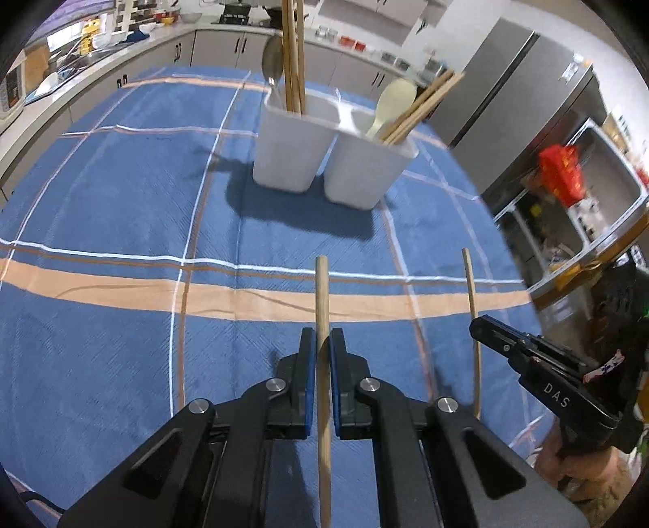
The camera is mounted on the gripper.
From where the picture was taken, the point at 149,238 is about 17.6 centimeters away.
Measured from the camera, the point at 206,148 sits behind the point at 428,384 by 4.9 centimeters.
Taking depth into account, the point at 225,211 and the point at 188,416 are 19.3 centimeters apart.
The distance between the lens and the point at 467,137 is 134.7 centimeters.
Checking the point at 369,66 against the point at 225,211, the one with less depth is the point at 225,211.
In this image, the depth of the point at 188,416 is roughly 6.2 centimeters.
